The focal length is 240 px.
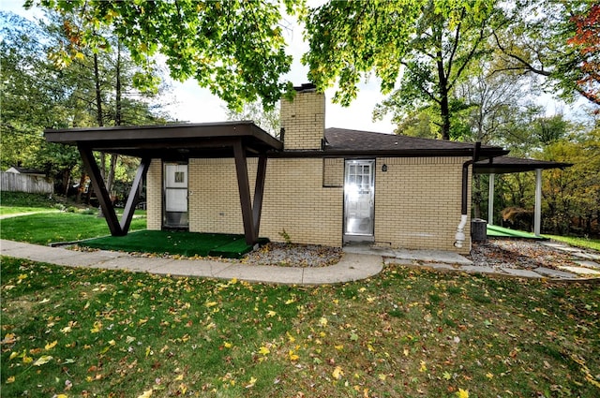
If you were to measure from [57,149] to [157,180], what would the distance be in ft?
51.9

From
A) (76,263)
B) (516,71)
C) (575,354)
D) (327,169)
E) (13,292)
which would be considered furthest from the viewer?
(516,71)

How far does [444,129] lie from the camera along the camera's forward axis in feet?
43.2

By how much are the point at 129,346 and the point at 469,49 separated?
59.7 feet

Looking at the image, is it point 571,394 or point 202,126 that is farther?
point 202,126

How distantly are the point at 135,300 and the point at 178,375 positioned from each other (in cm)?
184

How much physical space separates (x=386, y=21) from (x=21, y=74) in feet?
56.5

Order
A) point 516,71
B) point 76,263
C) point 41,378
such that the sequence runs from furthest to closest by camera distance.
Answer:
point 516,71
point 76,263
point 41,378

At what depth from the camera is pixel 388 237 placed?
22.7ft

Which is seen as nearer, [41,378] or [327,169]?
[41,378]

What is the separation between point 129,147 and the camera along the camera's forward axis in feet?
19.7

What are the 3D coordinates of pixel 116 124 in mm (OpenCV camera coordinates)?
(-10063, -4118, 13109)

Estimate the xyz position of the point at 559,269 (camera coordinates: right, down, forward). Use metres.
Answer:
(5.84, 1.58, 5.38)

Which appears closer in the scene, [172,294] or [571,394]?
[571,394]

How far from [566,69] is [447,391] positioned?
14221 mm

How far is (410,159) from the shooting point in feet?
22.2

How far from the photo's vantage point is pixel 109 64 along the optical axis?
43.0ft

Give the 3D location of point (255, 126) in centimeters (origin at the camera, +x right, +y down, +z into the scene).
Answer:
(-95, -155, 512)

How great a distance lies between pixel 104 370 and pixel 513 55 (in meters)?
17.8

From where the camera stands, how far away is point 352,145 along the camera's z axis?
24.1ft

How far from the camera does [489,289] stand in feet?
13.6

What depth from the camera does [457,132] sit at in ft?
44.5

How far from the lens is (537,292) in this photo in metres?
4.09
